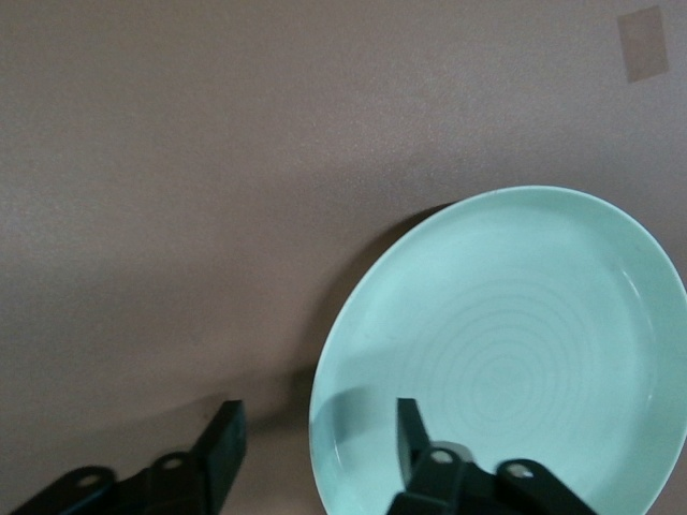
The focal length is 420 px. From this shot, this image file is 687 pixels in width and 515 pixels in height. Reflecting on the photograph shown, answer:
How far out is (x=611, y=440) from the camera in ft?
0.676

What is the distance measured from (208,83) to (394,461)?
0.556ft

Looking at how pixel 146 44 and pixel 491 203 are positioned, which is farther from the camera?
pixel 491 203

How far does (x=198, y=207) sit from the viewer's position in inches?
5.98

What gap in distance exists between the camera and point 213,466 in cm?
12.4

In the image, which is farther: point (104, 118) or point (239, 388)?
point (239, 388)

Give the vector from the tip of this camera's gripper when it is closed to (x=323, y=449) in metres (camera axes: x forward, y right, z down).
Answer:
(0.000, 0.001, 0.012)

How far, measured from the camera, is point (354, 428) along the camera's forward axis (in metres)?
0.174

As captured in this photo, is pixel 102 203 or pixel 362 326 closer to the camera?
pixel 102 203

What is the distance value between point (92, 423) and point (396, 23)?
0.623ft

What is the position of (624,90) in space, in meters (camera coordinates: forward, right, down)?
(0.188, 0.126, -0.078)

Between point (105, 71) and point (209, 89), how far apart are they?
0.112ft

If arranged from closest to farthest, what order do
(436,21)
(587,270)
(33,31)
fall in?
(33,31), (436,21), (587,270)

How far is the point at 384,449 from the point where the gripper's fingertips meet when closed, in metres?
0.035

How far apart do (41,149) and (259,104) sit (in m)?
0.075

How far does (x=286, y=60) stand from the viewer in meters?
0.153

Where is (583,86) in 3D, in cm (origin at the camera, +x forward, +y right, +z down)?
(18.3, 10.5, -7.8)

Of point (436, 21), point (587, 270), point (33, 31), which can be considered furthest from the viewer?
point (587, 270)

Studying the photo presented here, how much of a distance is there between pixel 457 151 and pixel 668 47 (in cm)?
11.6

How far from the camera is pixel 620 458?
207 mm

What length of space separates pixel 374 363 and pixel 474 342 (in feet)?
0.153

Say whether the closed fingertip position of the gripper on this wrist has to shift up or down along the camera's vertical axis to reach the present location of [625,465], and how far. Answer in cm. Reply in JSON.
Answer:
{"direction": "down", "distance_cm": 3.9}

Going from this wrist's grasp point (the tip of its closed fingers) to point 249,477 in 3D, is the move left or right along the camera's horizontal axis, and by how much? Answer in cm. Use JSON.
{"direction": "left", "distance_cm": 2.9}

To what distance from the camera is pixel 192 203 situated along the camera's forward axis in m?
0.151

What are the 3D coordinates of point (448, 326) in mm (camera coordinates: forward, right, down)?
(179, 44, 28)

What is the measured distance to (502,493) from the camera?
10.1 centimetres

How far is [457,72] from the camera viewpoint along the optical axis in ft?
0.554
